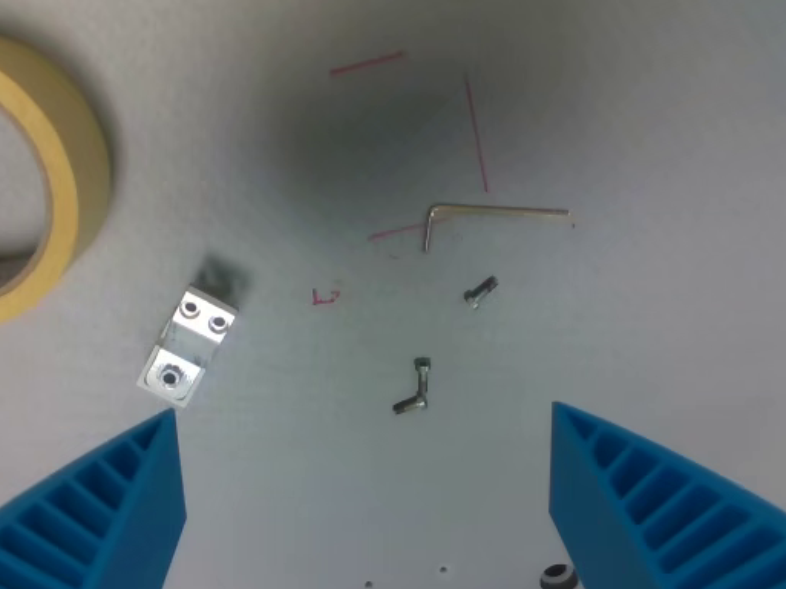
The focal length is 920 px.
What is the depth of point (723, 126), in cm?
35.8
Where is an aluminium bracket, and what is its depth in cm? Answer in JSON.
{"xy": [189, 345], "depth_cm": 36.1}
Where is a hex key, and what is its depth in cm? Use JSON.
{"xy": [486, 209], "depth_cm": 36.9}
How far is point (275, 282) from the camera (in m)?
0.380
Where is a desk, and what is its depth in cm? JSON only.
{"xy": [659, 108], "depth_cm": 35.5}
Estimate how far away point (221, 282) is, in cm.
37.9
